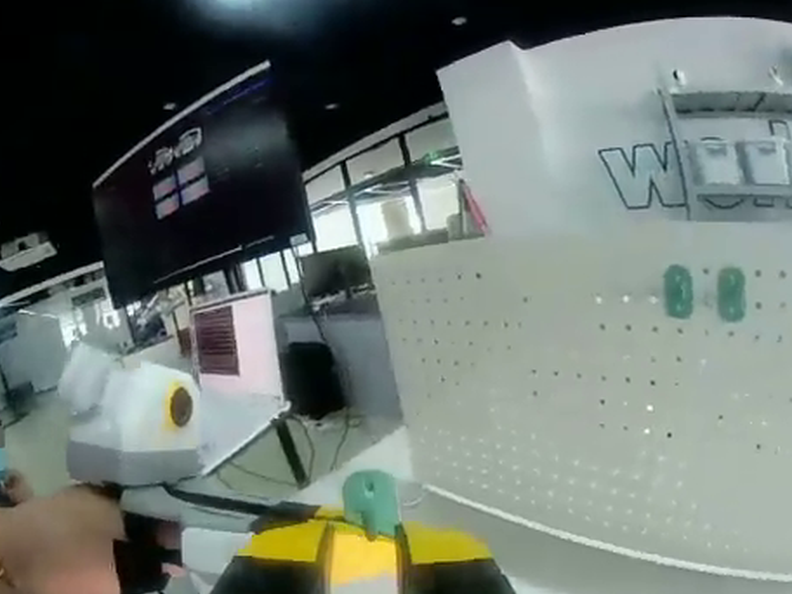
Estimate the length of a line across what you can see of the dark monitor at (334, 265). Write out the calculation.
Real size ≈ 36.7 cm
Edge pixels: (332, 250), (338, 292)
Apparent size = sqrt((338 - 332)^2 + (292 - 250)^2) = 42 px
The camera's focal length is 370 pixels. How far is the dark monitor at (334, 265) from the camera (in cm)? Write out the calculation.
Depth = focal length * real size / apparent size = 370 * 36.7 / 42 = 323.3 cm
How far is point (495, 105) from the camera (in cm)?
216.3
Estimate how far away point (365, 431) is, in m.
2.696
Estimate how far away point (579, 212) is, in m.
2.214
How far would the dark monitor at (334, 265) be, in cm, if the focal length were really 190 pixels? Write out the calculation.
Depth = focal length * real size / apparent size = 190 * 36.7 / 42 = 166.0 cm
